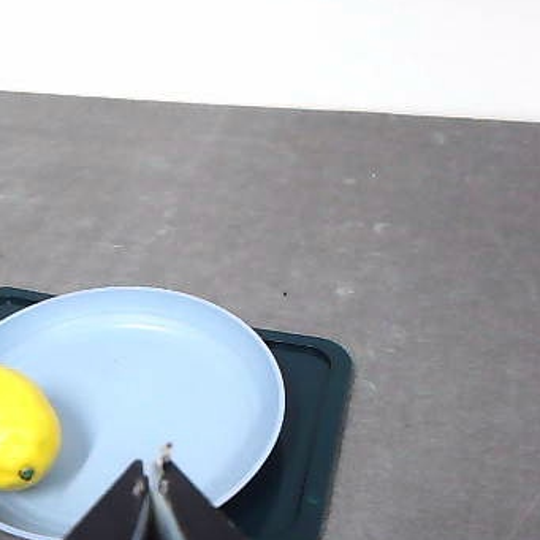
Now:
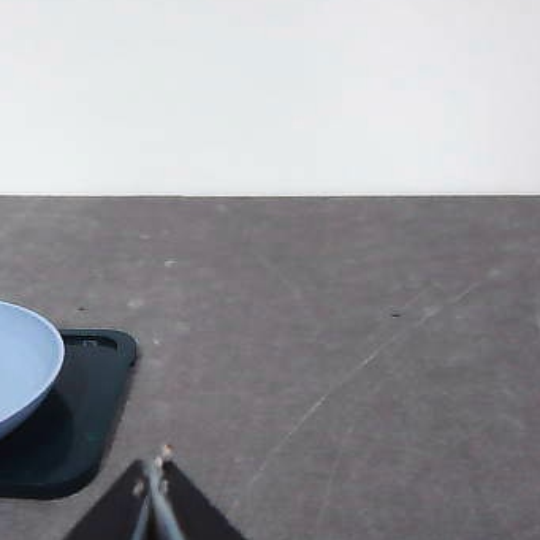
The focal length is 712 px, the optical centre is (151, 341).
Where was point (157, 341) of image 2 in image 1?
[371, 353]
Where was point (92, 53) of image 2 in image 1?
out of view
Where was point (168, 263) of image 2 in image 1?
[379, 228]
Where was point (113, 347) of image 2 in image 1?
[325, 363]
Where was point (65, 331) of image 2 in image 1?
[272, 335]
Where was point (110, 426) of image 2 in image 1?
[329, 479]
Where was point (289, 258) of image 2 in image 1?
[522, 232]
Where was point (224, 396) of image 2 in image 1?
[450, 447]
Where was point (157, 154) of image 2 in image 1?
[368, 64]
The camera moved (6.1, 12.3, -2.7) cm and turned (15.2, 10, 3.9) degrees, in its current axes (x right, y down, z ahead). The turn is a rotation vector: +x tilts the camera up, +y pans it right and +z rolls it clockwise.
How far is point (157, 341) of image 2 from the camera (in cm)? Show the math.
In image 1: (371, 353)
Lens distortion: small
With the camera's turn undone = (371, 353) rotated by (-15.2, -10, -3.9) degrees = (252, 532)
Shift in y = 532 - 341 = 191 px
Pixels from centre = 532 - 341 = 191 px
Depth = (focal length * move down - pixels from centre * move ahead) / shift = (712 * 12.3 - 191 * (-2.7)) / 191 = (8757.6 - (-515.7)) / 191 = 9273.3 / 191 = 48.6 cm
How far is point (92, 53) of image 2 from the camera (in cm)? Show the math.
In image 1: out of view, so can't triangulate
Estimated depth ≈ 73.8 cm
